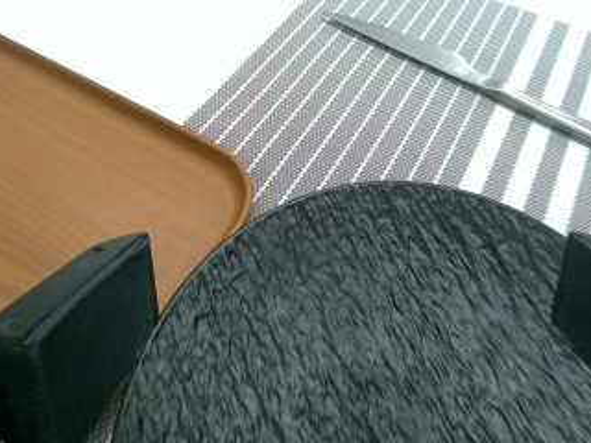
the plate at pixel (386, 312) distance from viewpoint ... 0.16 m.
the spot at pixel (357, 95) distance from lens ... 0.24 m.
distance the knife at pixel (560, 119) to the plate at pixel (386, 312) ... 0.16 m.
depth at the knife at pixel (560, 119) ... 0.22 m.
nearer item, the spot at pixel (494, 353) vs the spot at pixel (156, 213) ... The spot at pixel (494, 353).
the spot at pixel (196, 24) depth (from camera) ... 0.27 m.
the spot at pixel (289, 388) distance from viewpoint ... 0.15 m.
